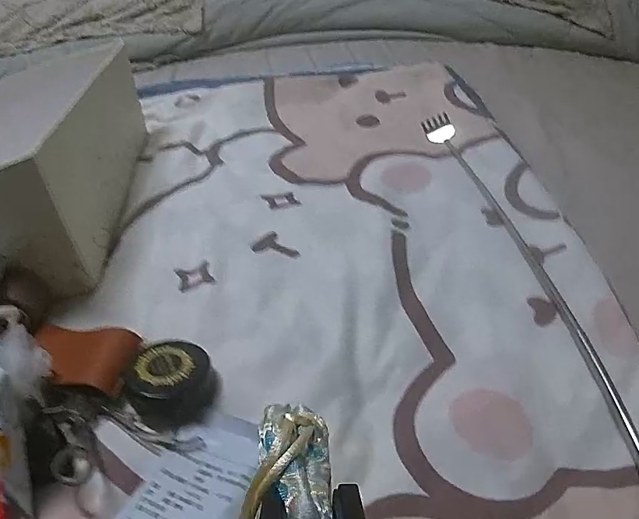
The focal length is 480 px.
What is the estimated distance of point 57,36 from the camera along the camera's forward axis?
72.6 centimetres

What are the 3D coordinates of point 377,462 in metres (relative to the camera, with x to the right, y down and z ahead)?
(0.028, 0.094, 0.210)

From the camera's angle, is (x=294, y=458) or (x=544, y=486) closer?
(x=294, y=458)

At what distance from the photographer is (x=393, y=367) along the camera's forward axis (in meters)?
0.26

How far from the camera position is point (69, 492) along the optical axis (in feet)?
0.66

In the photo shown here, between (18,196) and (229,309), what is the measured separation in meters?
0.15

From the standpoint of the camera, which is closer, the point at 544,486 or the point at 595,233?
the point at 544,486

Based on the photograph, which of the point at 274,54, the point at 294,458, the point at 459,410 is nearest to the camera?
the point at 294,458

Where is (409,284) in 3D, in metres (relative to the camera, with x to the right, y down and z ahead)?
(0.057, 0.015, 0.303)

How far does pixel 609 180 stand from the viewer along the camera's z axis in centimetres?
42.9

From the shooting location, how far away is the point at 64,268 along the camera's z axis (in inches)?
11.75

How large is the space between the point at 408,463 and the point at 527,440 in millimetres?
64

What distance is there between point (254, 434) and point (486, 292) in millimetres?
169

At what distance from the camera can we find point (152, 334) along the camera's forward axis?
28.1cm

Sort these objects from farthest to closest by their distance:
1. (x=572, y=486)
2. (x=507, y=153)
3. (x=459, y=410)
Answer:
(x=507, y=153)
(x=459, y=410)
(x=572, y=486)

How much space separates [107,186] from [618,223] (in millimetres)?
434

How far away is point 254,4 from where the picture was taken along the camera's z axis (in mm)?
768

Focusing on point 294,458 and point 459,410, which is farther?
point 459,410

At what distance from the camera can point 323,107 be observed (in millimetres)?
516

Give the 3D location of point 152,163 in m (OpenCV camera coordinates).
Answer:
(-0.161, -0.101, 0.451)

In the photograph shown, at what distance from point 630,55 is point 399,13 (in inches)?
19.03

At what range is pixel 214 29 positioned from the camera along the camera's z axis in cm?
77.2

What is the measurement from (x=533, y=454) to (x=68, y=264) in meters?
0.31
